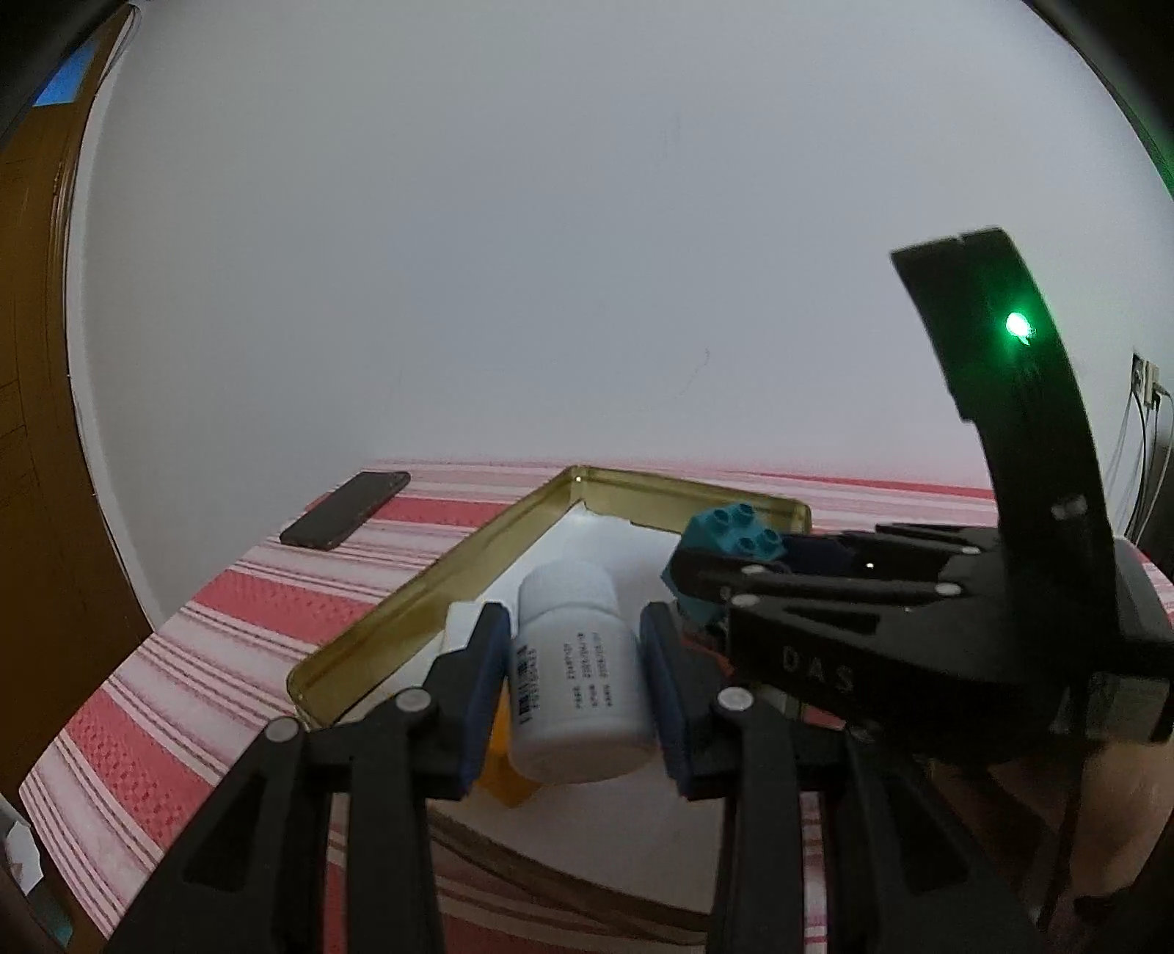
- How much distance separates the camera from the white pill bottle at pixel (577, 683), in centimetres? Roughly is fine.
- Roughly 9cm.
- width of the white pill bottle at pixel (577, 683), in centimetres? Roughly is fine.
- My estimate is 3cm.
